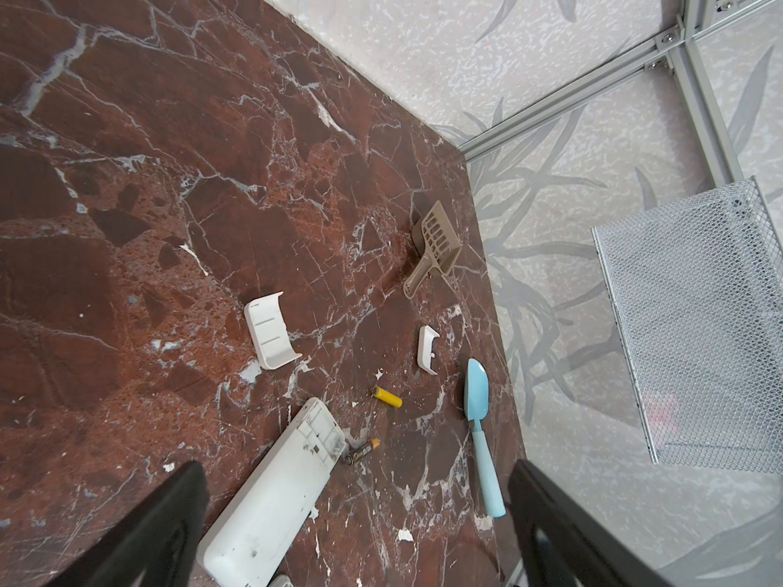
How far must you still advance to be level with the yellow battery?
approximately 0.211 metres
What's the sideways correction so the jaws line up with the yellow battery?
0.028 metres to the right
